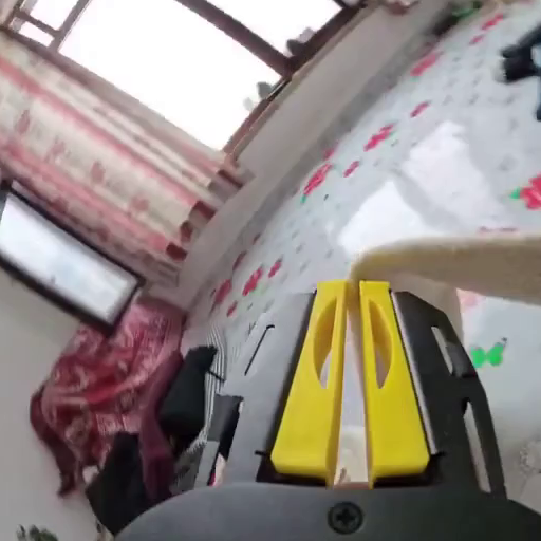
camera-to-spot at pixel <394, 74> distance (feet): 4.5
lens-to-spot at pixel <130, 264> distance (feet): 5.9
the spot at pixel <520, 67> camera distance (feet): 1.5
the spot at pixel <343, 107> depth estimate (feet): 4.9
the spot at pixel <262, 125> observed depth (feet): 5.1
